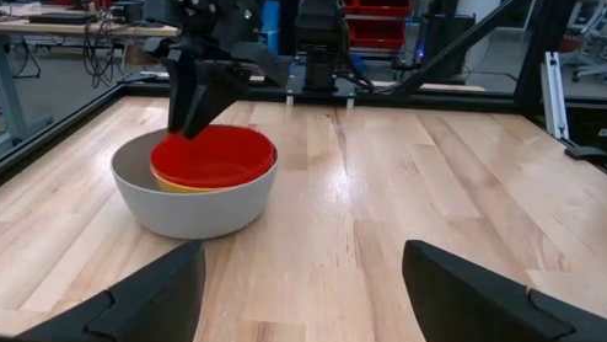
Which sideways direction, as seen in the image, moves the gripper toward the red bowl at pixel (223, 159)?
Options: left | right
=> left
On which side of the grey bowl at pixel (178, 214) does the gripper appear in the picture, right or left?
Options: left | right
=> right
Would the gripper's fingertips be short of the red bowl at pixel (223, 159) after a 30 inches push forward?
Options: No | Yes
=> No
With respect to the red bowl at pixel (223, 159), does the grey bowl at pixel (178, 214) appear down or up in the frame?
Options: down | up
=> down
